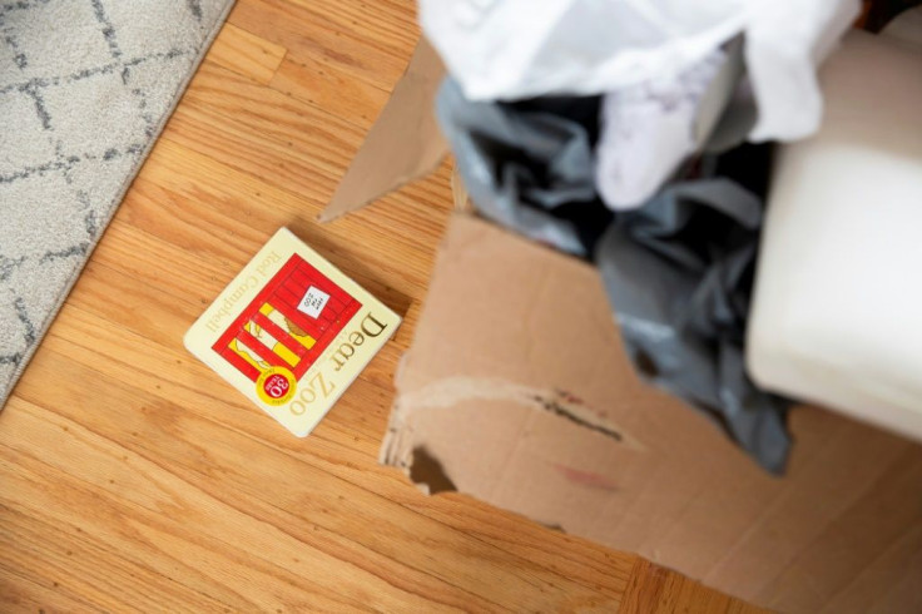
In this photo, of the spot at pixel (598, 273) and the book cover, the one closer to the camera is the spot at pixel (598, 273).
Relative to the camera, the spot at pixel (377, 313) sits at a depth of 1.33 meters.
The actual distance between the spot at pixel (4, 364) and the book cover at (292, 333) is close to 0.32 meters.
